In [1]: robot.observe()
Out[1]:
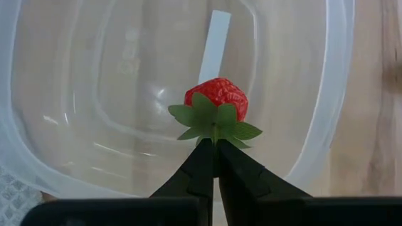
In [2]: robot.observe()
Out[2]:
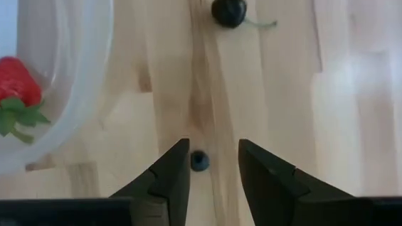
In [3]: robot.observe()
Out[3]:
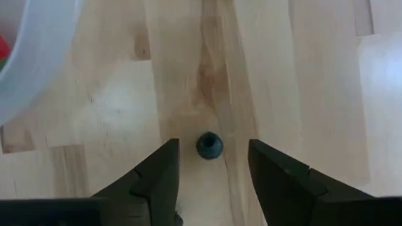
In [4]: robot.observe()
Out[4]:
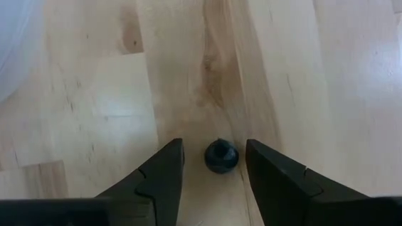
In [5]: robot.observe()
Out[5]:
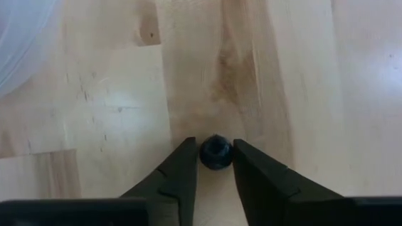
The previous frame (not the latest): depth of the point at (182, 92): 4.4 inches
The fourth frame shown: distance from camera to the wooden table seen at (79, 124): 4.2 inches
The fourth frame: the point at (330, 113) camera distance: 4.7 inches
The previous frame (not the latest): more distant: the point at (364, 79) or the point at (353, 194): The point at (364, 79)
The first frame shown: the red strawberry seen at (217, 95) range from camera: 4.7 inches
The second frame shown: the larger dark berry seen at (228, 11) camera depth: 6.4 inches
